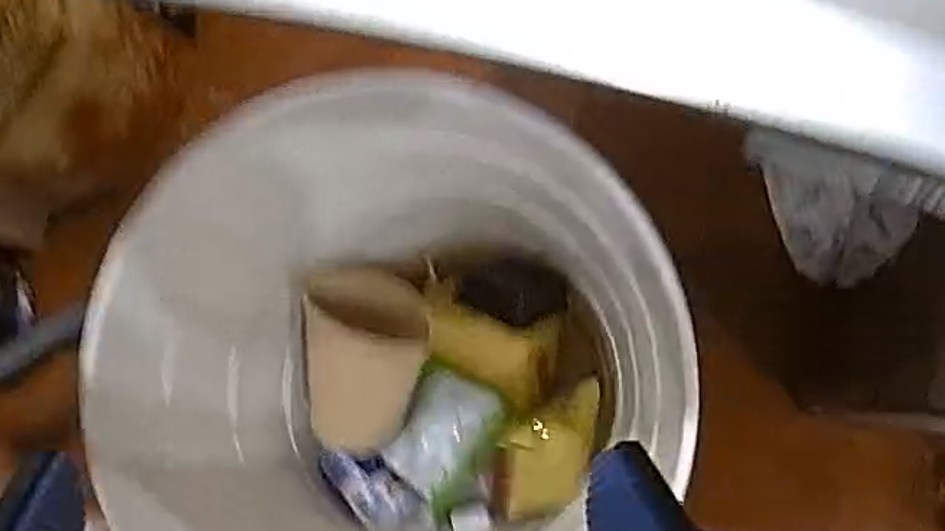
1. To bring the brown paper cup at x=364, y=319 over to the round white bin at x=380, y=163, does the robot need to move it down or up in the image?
up
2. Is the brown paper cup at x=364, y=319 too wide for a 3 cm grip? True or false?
true
